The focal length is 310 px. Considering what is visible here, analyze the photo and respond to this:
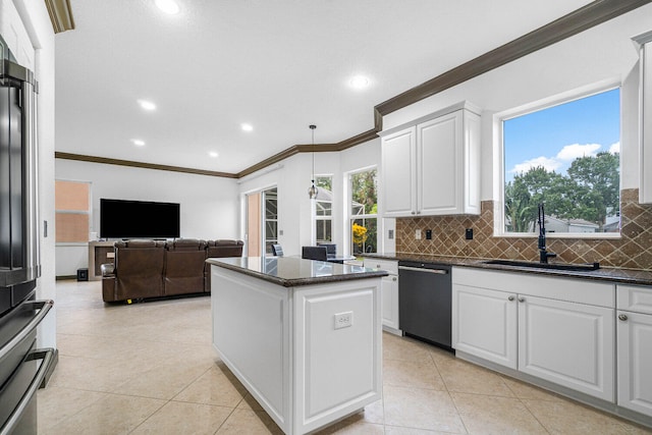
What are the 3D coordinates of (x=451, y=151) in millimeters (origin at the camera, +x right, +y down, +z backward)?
(1214, -639, -3010)

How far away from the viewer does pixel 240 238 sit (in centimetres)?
886

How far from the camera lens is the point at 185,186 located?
27.1 ft

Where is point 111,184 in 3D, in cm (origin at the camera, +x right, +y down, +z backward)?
(-504, -77, -734)

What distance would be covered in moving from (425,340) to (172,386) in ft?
7.36

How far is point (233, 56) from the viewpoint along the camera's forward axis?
9.98 ft

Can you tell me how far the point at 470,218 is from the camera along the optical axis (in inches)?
124

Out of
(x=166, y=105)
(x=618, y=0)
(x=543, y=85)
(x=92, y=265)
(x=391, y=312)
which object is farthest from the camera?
(x=92, y=265)

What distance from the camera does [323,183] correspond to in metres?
6.23

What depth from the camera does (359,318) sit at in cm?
180

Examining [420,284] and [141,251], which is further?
[141,251]

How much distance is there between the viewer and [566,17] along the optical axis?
2.42 metres

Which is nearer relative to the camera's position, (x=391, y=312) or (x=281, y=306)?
(x=281, y=306)

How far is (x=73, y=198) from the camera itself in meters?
7.03

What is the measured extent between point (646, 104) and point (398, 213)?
82.9 inches

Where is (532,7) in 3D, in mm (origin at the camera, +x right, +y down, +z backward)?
(1551, -1578, -2346)

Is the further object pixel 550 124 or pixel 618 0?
pixel 550 124

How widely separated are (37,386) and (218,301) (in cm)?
157

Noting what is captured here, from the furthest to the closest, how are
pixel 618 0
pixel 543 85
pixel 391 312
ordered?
pixel 391 312
pixel 543 85
pixel 618 0

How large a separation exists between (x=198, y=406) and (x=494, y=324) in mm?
2189

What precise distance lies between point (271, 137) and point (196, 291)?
2.94 m

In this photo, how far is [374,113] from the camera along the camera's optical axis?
4.43m

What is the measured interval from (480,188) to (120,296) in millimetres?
4882
